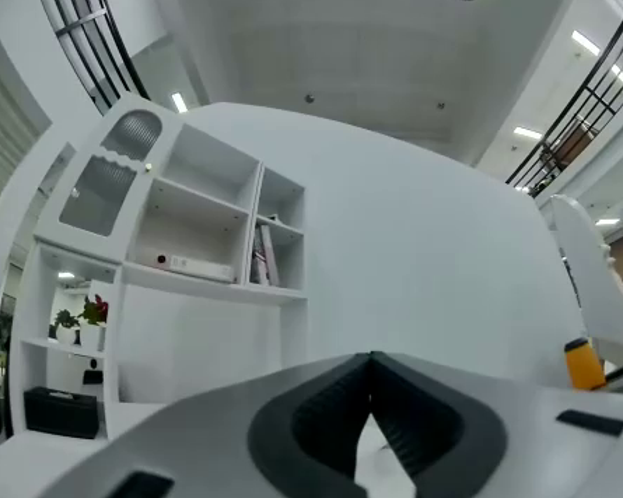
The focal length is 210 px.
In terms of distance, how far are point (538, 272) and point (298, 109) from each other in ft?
16.42

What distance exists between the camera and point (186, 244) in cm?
92.5

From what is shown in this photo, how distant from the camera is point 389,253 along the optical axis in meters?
1.24

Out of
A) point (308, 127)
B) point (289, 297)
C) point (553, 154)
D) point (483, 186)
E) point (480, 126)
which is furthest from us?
point (480, 126)

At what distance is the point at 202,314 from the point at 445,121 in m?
5.77

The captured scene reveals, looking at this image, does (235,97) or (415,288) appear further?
(235,97)

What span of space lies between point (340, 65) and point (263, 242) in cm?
428.2

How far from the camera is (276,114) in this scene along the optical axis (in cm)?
203.8

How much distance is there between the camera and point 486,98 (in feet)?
10.15

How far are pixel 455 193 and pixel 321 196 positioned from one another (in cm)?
108.4

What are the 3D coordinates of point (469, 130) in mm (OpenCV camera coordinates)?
(3806, -3108, 3913)

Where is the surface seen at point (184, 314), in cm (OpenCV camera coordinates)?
(-78.9, 38.3, 122.8)

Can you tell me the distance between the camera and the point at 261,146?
70.77 inches

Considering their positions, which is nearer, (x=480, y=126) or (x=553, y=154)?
(x=553, y=154)

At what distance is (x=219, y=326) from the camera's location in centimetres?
118.1

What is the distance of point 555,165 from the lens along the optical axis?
2.25 meters

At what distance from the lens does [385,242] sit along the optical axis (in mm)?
1276

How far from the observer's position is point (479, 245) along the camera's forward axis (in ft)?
3.89

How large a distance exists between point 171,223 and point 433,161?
1931 millimetres

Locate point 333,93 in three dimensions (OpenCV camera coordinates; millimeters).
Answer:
(308, -3248, 3823)

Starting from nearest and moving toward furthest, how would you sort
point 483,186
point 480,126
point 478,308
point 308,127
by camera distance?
point 478,308
point 483,186
point 308,127
point 480,126

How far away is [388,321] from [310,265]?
56.2 centimetres

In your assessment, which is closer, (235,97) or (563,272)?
(563,272)
